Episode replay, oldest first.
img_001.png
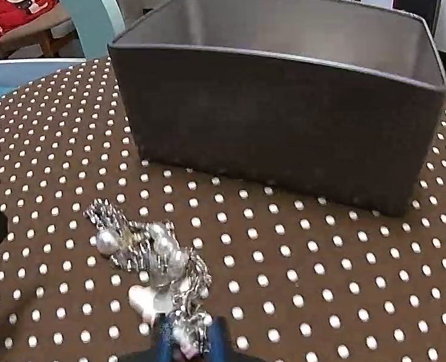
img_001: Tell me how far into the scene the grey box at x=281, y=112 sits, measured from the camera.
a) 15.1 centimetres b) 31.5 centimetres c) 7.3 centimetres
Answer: a)
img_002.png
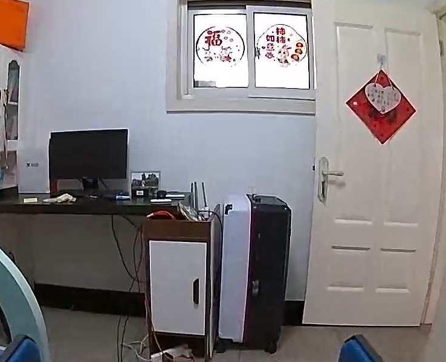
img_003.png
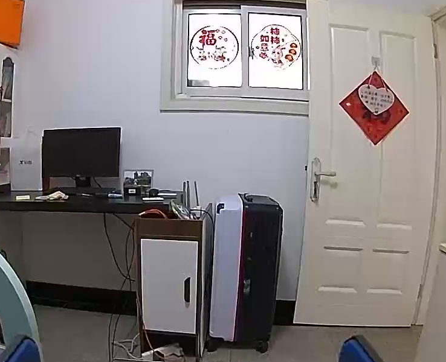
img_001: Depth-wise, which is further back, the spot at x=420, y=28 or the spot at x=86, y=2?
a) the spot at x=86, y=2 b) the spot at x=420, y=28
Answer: a)
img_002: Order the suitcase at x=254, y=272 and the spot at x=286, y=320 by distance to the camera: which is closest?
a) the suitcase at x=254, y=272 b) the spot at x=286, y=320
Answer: a)
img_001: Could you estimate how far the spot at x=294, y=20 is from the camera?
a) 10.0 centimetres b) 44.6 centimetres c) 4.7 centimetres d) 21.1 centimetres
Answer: d)
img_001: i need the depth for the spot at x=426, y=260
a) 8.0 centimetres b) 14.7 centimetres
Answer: b)
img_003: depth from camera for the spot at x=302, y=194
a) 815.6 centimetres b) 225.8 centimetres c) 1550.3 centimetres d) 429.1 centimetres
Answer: b)
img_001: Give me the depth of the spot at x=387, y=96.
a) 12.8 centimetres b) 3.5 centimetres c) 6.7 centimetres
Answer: a)
